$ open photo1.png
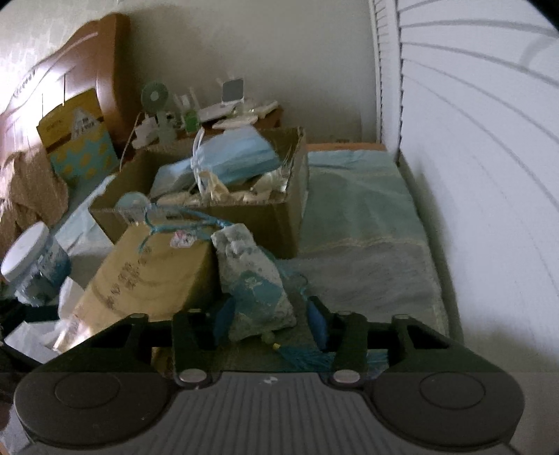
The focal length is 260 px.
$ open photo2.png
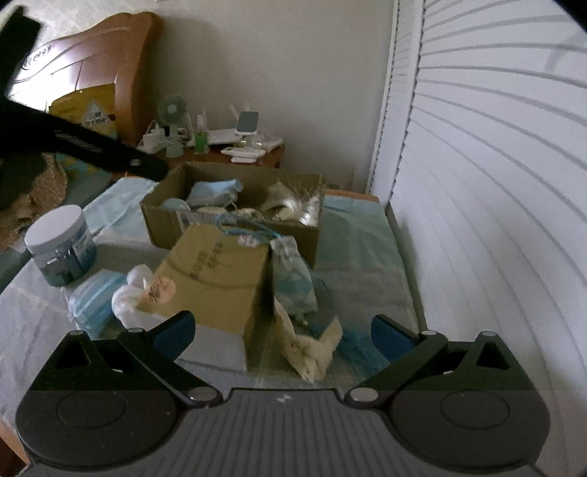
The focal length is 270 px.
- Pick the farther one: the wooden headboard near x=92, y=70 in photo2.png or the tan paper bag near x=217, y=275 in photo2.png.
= wooden headboard
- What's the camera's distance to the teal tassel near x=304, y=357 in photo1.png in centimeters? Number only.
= 15.1
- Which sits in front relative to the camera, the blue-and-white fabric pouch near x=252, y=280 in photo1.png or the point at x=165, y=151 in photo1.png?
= blue-and-white fabric pouch near x=252, y=280 in photo1.png
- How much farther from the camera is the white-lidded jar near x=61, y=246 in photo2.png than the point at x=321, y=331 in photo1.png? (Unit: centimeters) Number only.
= 15.4
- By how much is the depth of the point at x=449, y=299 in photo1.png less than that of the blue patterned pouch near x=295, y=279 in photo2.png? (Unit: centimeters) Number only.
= 8.2
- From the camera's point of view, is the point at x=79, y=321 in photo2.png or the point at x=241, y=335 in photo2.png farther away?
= point at x=79, y=321 in photo2.png
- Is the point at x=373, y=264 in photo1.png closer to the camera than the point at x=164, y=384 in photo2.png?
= No.
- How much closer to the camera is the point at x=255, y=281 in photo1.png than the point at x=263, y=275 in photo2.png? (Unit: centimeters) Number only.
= 7.4
